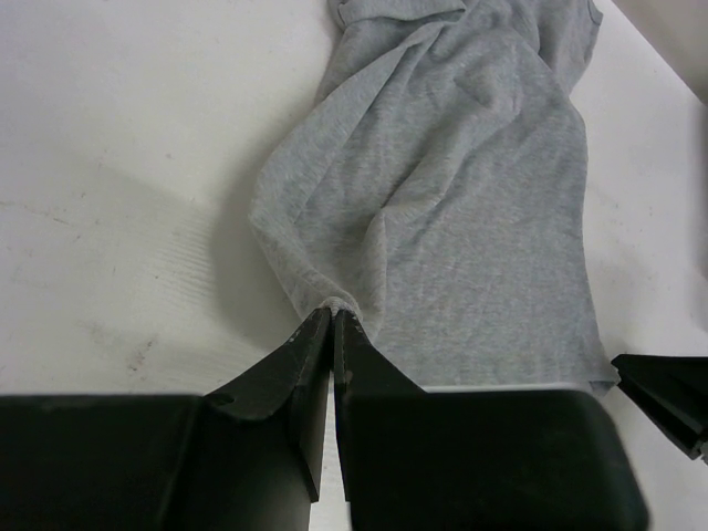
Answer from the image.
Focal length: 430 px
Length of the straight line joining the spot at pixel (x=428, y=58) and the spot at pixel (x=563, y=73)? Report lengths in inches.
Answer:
Approx. 7.2 inches
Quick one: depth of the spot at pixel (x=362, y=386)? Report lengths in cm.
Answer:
Approx. 8.1 centimeters
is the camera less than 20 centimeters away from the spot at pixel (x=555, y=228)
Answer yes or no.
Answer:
No
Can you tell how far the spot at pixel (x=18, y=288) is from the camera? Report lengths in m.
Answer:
Approx. 0.189 meters
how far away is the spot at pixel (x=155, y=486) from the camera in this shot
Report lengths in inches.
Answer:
Approx. 1.2 inches
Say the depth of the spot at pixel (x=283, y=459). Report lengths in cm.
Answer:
Approx. 5.8 centimeters
